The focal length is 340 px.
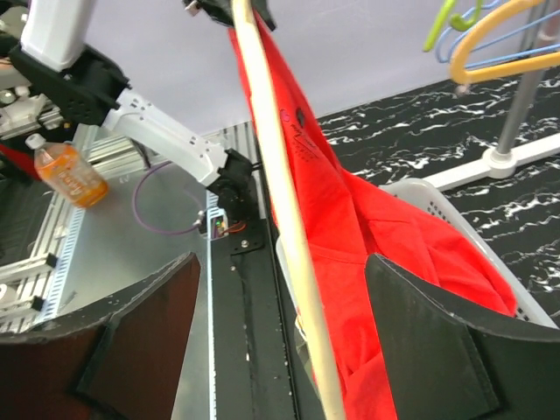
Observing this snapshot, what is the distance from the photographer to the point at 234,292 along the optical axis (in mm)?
620

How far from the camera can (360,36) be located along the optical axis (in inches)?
30.71

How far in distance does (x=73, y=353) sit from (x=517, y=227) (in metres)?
0.663

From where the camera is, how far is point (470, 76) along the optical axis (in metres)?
0.309

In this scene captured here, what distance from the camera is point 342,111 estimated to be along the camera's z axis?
85.4 centimetres

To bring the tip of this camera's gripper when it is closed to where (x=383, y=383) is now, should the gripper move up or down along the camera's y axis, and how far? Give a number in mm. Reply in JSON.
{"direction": "down", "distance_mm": 126}

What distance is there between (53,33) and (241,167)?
0.324 m

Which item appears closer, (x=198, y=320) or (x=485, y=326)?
(x=485, y=326)

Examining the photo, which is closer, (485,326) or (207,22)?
(485,326)

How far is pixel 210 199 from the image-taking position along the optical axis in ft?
2.560

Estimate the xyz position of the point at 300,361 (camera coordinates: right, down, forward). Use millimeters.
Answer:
(26, 229, 528)

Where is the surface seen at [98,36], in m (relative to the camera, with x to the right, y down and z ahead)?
(-0.389, -0.373, 0.712)

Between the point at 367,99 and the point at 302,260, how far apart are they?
791mm

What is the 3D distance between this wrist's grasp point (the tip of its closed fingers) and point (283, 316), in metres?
0.455

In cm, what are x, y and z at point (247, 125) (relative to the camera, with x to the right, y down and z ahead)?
(-9.7, -23.5, 91.4)

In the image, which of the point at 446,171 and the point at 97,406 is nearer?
the point at 97,406

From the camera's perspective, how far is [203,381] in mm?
541

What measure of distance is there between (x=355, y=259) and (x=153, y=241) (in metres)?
0.541

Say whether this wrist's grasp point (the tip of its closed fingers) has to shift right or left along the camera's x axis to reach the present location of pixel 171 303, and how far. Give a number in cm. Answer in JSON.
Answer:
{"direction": "left", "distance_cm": 3.5}

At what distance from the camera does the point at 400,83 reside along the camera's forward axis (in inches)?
33.53

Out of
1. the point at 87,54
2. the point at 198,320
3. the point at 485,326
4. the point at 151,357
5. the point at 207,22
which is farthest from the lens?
the point at 207,22

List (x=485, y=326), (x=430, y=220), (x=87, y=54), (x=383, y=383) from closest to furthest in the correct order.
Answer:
(x=485, y=326) → (x=383, y=383) → (x=430, y=220) → (x=87, y=54)

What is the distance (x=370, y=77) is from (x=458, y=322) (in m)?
0.884

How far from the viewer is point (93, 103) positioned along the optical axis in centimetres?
47.4

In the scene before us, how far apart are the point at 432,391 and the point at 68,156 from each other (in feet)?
2.973

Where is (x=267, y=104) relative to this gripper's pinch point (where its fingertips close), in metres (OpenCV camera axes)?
(-0.007, -0.076, 0.030)

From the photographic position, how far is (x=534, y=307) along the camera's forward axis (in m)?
0.393
